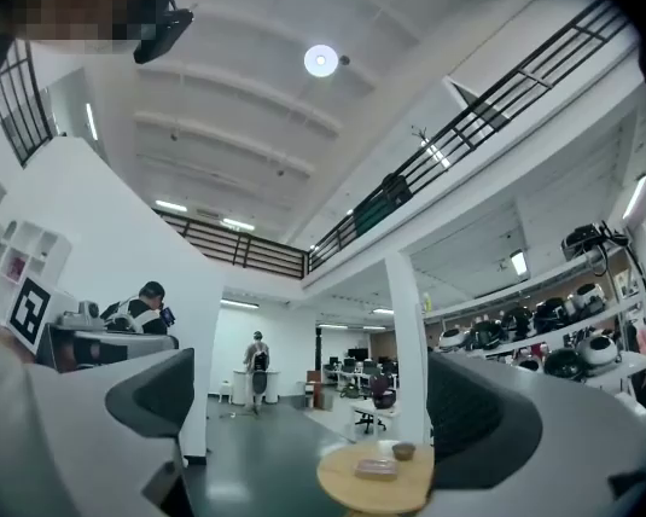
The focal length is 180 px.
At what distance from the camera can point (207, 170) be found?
17.393ft

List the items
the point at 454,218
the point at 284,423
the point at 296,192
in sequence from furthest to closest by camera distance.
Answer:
the point at 296,192 → the point at 284,423 → the point at 454,218

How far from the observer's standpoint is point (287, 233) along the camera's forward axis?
23.180 ft

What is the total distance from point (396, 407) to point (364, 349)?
21.438ft

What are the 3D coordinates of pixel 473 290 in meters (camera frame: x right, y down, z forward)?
(4.394, 0.873, 4.534)

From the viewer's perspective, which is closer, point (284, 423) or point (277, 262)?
point (284, 423)

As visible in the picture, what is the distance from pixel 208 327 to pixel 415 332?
2.361 metres

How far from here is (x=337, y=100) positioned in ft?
13.892

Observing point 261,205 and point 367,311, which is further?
point 261,205

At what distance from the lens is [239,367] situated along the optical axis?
3.982 metres

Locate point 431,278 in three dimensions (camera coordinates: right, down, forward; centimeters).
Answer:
(249.1, 43.4, 391.1)

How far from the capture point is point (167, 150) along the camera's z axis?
4.370 m

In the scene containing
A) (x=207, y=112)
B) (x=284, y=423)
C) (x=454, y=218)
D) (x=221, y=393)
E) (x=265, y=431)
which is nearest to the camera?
(x=454, y=218)

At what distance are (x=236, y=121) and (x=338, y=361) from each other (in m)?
9.524

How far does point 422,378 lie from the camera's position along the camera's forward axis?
5.454 ft

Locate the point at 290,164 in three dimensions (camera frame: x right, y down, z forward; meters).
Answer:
(-0.998, -3.004, 5.475)

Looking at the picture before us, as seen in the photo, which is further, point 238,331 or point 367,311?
point 367,311

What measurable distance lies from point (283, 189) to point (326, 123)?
277.4 cm

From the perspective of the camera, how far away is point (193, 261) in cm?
182.0

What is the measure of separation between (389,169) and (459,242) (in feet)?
14.065

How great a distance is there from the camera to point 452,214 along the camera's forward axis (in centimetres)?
183.6

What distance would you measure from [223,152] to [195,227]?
2.923 meters

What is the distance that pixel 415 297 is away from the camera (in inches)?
85.25
